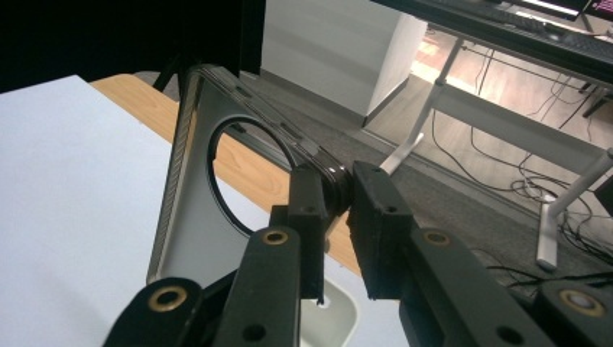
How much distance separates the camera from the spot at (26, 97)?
Approximately 52.0 cm.
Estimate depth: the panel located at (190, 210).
Maybe 15.9 cm.
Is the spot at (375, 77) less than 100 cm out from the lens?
no
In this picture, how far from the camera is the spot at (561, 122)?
Approximately 225.9 cm.
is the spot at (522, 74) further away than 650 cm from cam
no
